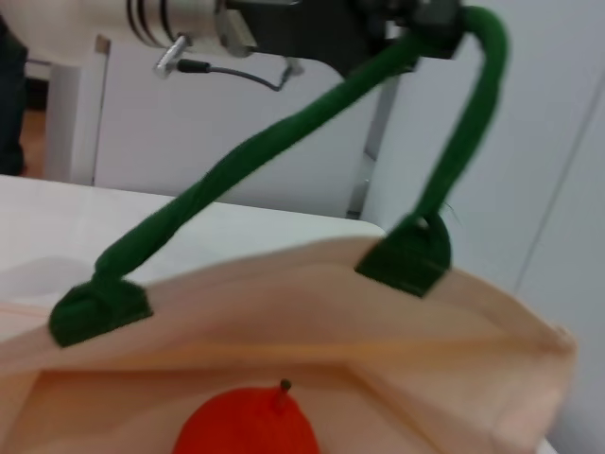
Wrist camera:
Operator: how about the surface at (36, 377), is it farther than 200 mm from the camera
Answer yes or no.
Robot: Yes
Operator: how about the surface at (341, 141), is it farther than 2000 mm from the camera
Answer yes or no.
Robot: No
Operator: how about the surface at (382, 407), is it farther than 990 mm from the camera
Answer yes or no.
Robot: No
Operator: how about the surface at (561, 227), is it farther than 400 mm from the camera
Answer yes or no.
Robot: Yes
Operator: how about the surface at (422, 125), is it farther than 1000 mm from the camera
Answer yes or no.
Robot: No
Operator: how about the surface at (165, 170), is it farther than 330 mm from the camera
Answer yes or no.
Robot: Yes
Operator: Depth of the surface at (205, 369) from the viewer?
Robot: 420 mm
Operator: Please compute the straight-line distance between the surface at (165, 170) and the surface at (422, 125).
Robot: 363 mm
